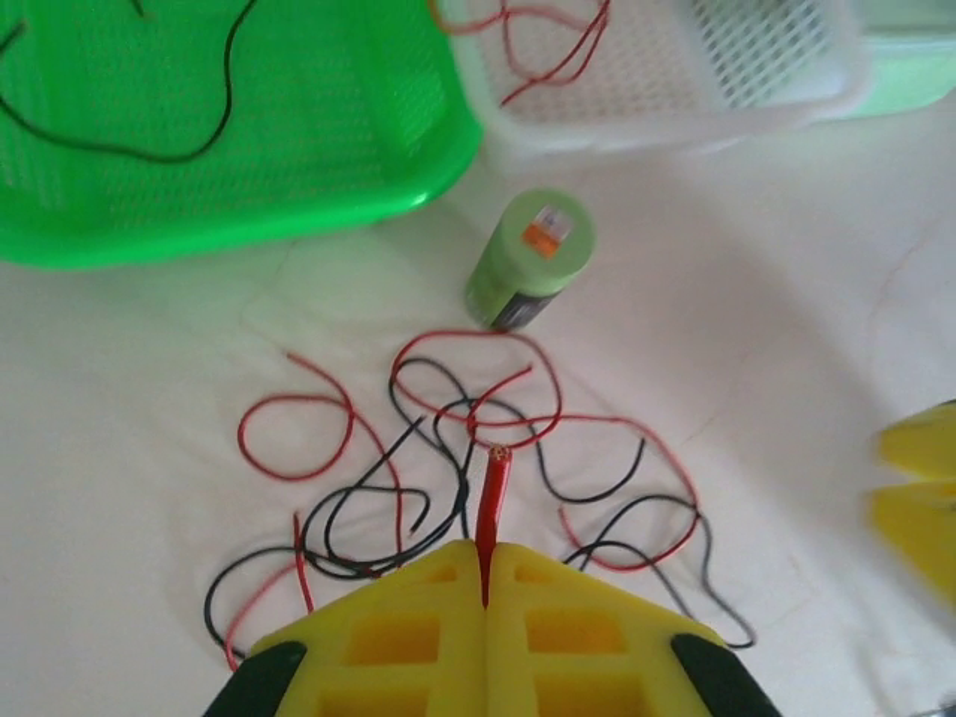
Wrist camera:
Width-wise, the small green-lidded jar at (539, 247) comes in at 4.6 centimeters.
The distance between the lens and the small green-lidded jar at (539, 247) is 29.0 centimeters.
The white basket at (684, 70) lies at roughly 45.9 centimeters from the camera.
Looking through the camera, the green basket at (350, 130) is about 39.5 centimeters away.
